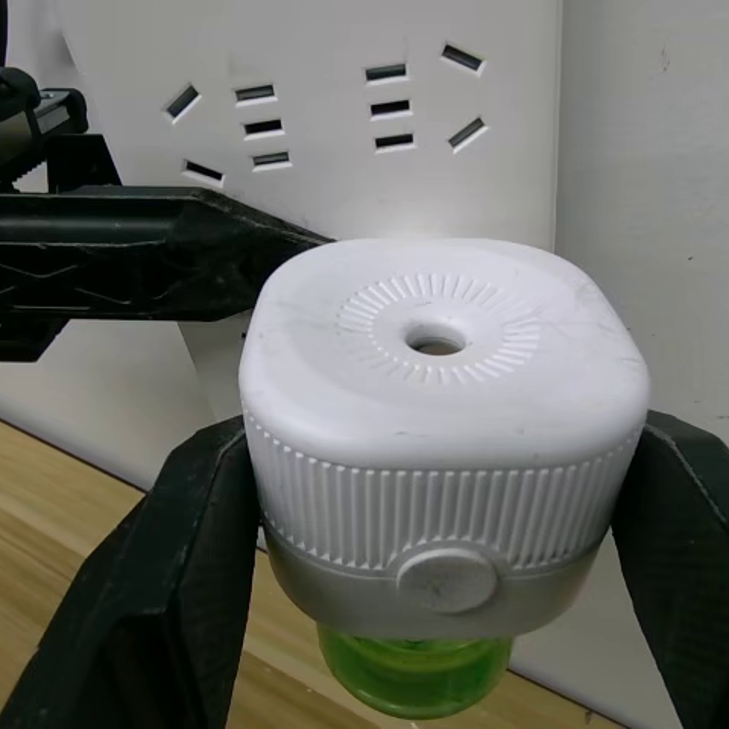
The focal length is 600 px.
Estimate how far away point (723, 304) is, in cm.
14.9
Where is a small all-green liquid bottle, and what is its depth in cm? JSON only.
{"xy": [410, 679], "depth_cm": 10.3}
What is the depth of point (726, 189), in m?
0.13
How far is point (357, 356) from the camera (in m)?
0.08
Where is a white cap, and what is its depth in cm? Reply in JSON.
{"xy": [444, 394], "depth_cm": 7.4}
